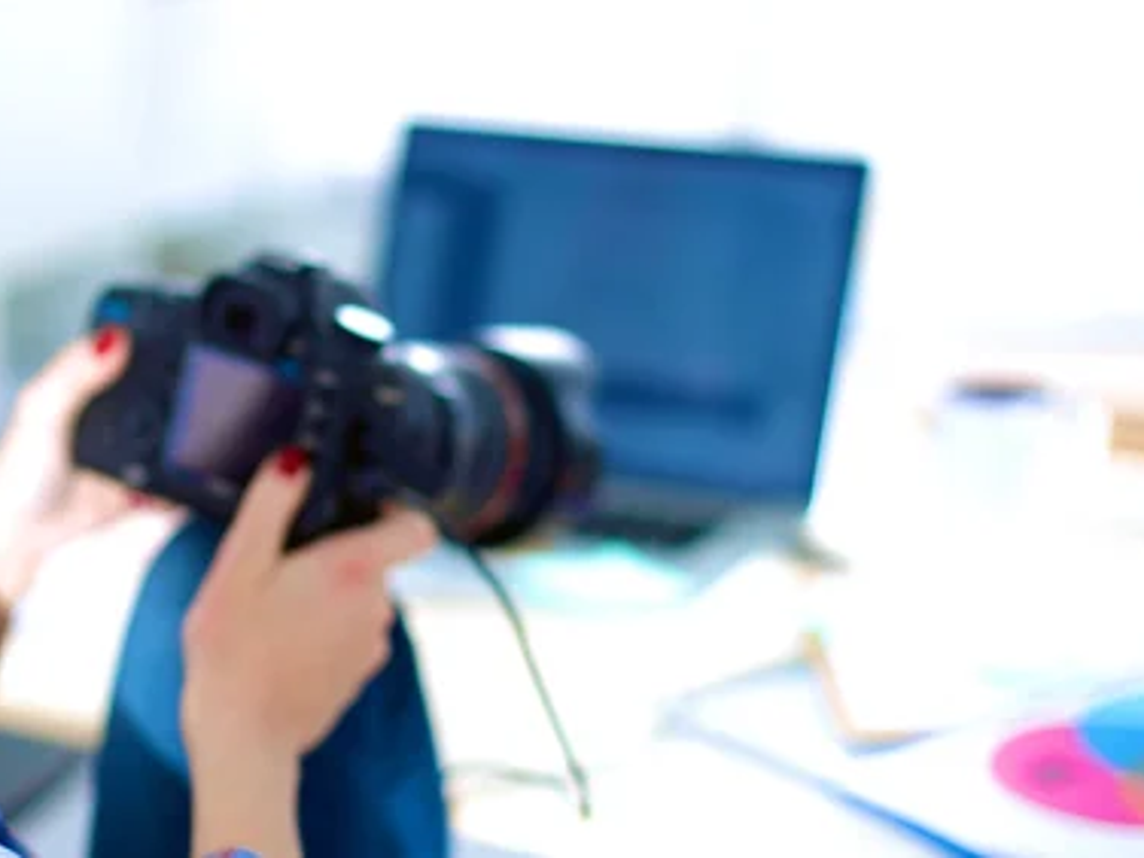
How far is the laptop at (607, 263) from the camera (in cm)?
125.2
